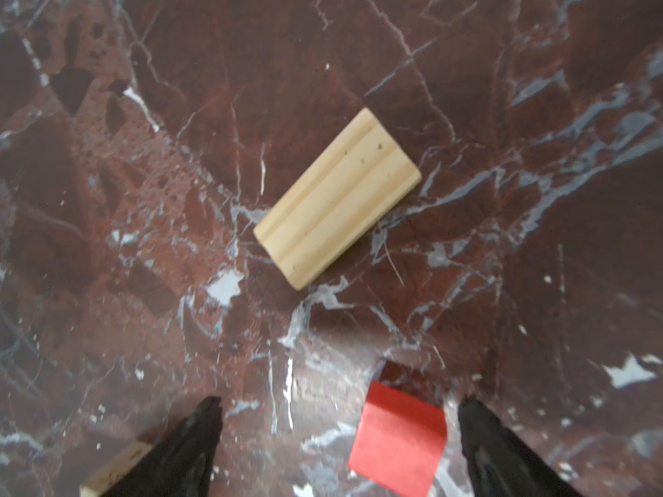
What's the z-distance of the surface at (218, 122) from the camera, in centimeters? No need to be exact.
Maybe 13 centimeters.
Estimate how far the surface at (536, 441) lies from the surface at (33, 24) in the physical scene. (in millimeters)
That's roughly 301 millimeters.
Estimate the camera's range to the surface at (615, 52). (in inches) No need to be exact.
Its depth is about 3 inches.
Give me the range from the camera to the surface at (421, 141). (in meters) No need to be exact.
Around 0.10 meters.
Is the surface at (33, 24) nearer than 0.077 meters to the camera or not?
No.
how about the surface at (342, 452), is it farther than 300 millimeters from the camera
No.
